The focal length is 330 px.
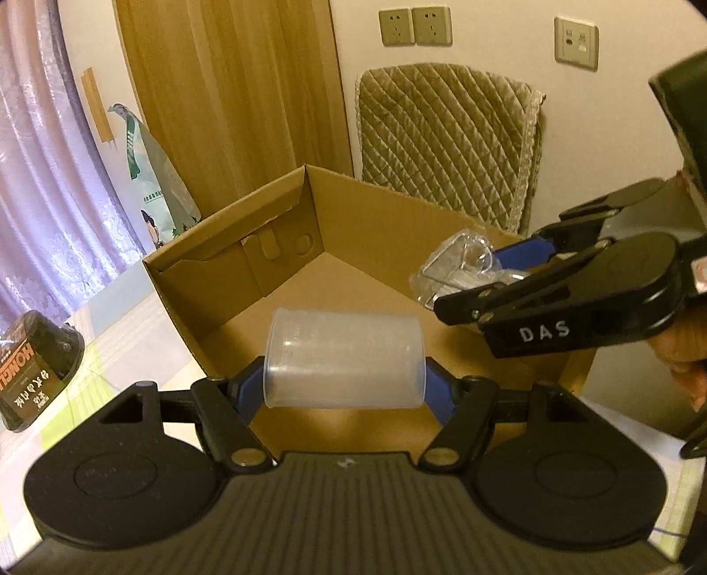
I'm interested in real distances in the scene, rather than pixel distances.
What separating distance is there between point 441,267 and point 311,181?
226 millimetres

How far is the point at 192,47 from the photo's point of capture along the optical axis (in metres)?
0.429

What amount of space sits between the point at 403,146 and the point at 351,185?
0.430 metres

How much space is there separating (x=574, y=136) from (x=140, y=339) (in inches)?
31.37

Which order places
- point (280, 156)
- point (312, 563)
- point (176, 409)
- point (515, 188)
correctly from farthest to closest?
point (280, 156)
point (515, 188)
point (176, 409)
point (312, 563)

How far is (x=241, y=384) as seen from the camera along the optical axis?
11.0 cm

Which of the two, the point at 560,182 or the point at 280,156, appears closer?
the point at 560,182

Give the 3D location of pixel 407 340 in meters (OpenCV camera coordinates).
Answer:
(0.027, 0.026, 0.142)

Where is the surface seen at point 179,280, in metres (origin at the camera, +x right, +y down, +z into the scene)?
(-0.170, -0.002, 0.307)

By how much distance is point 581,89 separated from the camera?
1.319 ft

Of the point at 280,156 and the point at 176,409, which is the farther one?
the point at 280,156

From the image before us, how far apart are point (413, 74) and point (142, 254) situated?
1.262m

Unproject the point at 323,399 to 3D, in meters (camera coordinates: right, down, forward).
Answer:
(-0.010, 0.050, 0.134)

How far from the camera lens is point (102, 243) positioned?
3.577 ft

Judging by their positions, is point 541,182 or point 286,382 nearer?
point 286,382

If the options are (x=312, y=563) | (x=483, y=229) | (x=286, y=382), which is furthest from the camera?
(x=483, y=229)

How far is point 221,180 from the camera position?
0.607 metres

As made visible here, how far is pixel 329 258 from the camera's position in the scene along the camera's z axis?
0.436m

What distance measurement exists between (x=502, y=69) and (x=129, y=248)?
145.1cm

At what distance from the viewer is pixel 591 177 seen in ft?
1.610

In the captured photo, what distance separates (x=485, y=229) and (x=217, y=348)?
298 mm

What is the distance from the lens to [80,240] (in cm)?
100.7

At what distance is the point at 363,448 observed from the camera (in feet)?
0.828
